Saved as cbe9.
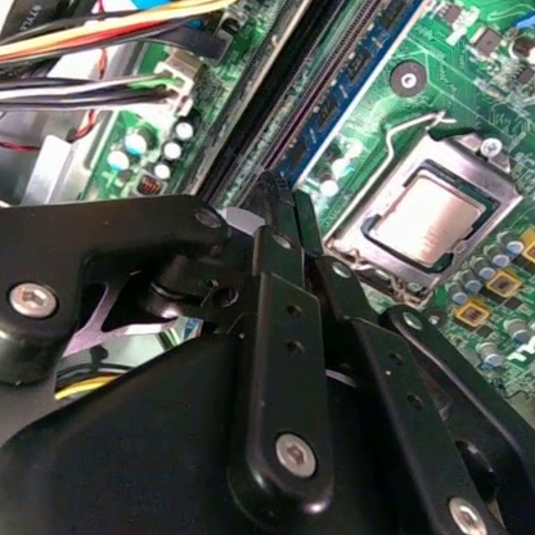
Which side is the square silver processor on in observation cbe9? Right
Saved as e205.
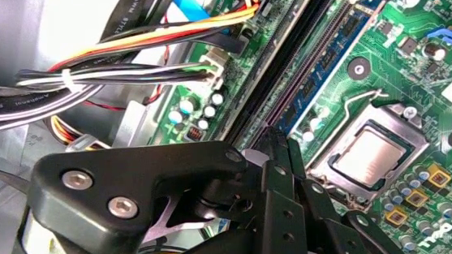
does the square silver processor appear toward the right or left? Right
